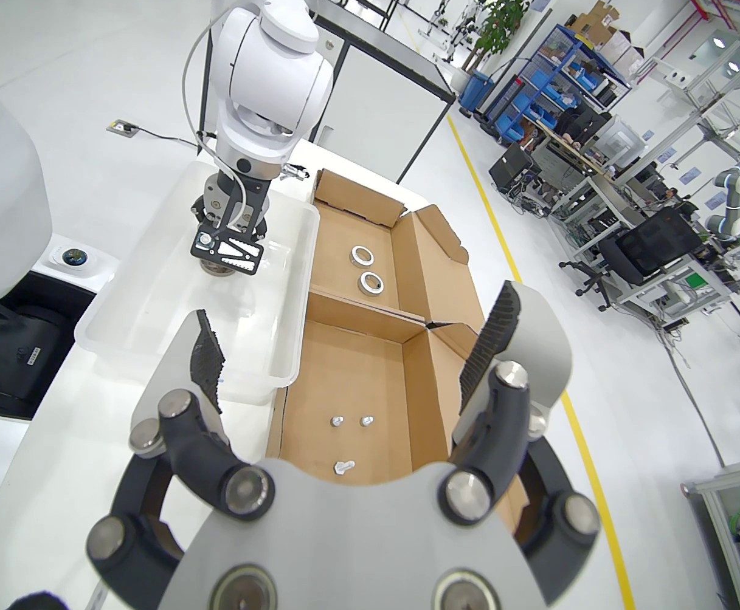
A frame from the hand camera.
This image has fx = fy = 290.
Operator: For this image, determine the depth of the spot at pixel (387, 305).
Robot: Approx. 1.9ft
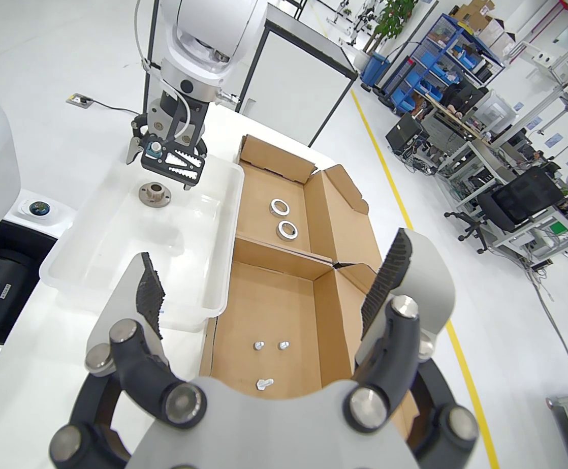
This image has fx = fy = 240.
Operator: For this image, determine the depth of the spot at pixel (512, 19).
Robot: Approx. 13.6ft
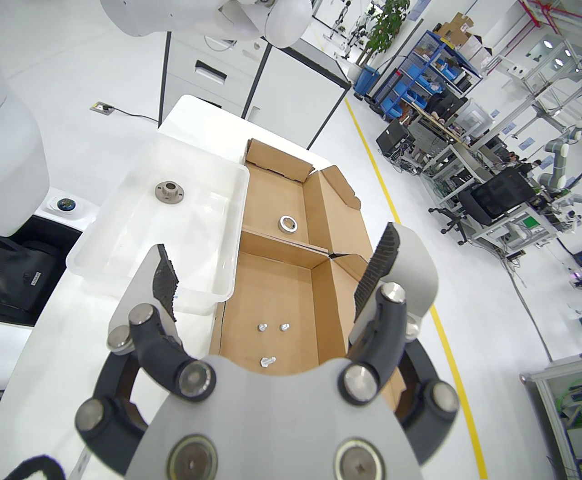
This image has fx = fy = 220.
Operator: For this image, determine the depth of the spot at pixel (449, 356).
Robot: Approx. 5.4ft
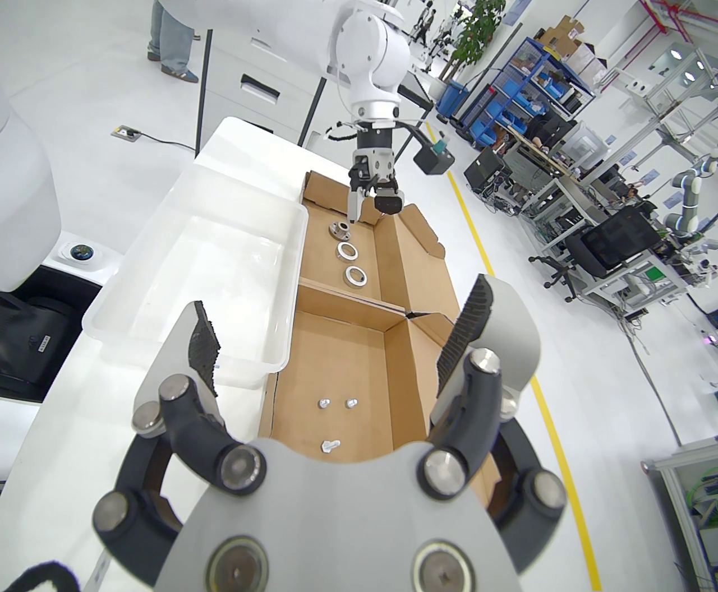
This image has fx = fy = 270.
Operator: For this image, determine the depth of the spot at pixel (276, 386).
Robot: Approx. 1.2ft
